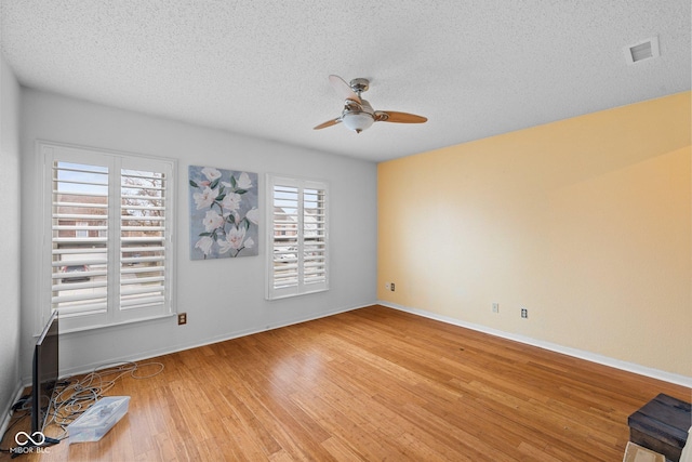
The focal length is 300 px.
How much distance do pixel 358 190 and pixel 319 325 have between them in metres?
2.20

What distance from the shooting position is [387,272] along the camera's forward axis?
512 cm

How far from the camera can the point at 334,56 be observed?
203cm

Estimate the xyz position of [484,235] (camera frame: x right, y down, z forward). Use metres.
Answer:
(1.78, 0.06, 3.83)

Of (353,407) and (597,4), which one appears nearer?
(597,4)

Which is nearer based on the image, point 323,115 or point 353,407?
point 353,407

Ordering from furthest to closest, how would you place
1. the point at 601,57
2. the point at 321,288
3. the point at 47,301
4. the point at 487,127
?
the point at 321,288, the point at 487,127, the point at 47,301, the point at 601,57

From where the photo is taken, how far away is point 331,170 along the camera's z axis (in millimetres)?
4570

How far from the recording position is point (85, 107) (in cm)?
271

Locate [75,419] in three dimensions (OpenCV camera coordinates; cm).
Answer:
(-186, 129, 205)

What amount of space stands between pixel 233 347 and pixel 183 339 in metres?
0.54

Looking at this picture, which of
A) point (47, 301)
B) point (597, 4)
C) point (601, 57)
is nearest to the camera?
point (597, 4)

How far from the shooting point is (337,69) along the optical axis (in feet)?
7.18

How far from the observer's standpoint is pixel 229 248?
3553mm

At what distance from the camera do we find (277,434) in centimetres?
193

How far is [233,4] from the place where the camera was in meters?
1.57

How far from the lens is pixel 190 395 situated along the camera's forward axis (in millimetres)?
2352

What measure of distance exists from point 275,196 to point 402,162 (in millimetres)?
2170

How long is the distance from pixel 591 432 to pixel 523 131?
2932 millimetres

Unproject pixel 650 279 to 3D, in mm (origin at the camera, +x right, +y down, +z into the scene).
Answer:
(2729, 436, 2686)

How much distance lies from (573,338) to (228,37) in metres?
4.06

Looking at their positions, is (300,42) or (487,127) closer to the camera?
(300,42)

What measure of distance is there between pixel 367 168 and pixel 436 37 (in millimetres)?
3278
